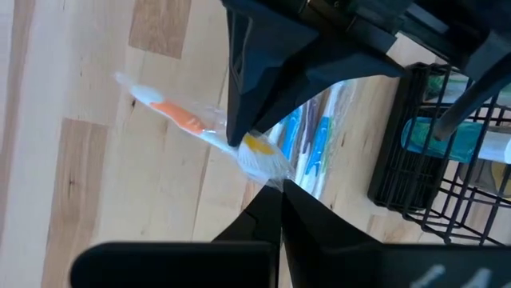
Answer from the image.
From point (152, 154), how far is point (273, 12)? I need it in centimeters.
21.0 cm
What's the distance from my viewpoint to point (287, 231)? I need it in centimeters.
8.8 cm
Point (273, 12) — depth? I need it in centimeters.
7.2 cm
